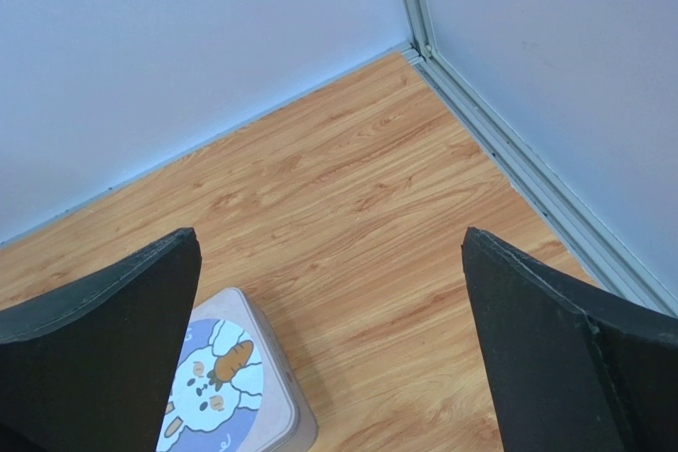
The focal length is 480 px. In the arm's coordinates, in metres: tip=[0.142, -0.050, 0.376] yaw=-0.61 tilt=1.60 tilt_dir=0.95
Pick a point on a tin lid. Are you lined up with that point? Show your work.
Tin lid: at (233, 414)
Going straight down, the gripper lands: below the picture
Offset right in the picture ≈ -0.202 m
Offset up in the picture ≈ 0.049 m
Picture right, in the arm's axes = (cos(yaw), sin(yaw)) = (cos(-0.61), sin(-0.61)) = (0.820, -0.573)
Picture up, in the arm's axes = (-sin(yaw), cos(yaw)) = (0.573, 0.820)
Move = offset right × picture right + offset up × picture up = -0.202 × (0.820, -0.573) + 0.049 × (0.573, 0.820) = (-0.138, 0.156) m
New position = tip + move = (0.142, -0.050) + (-0.138, 0.156) = (0.004, 0.106) m
Length of the move = √((-0.138)² + 0.156²) = 0.208 m
Lined up (within 0.02 m)? 0.208 ≥ 0.02, so no
